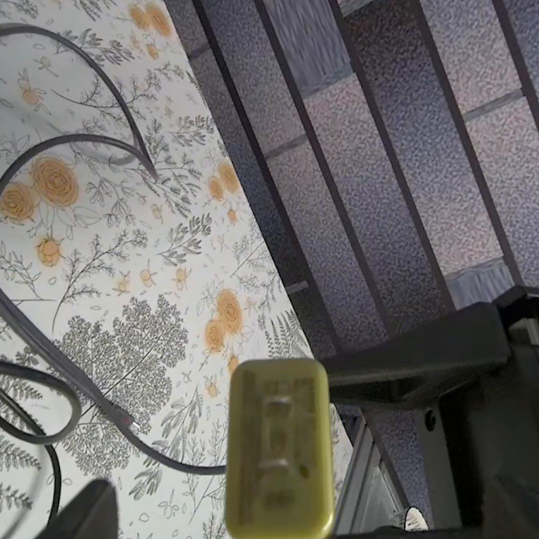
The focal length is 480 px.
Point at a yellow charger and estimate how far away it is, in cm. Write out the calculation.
Pixel: (281, 484)
Edge pixels: (228, 452), (331, 452)
Apparent size = 331 − 228 = 103 px
True size ≈ 2.6 cm
Distance from the camera = focal length × true size / apparent size = 480 × 2.6 / 103 = 12.1 cm
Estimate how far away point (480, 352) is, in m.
0.157
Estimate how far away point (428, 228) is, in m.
0.634
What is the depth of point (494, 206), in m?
0.601
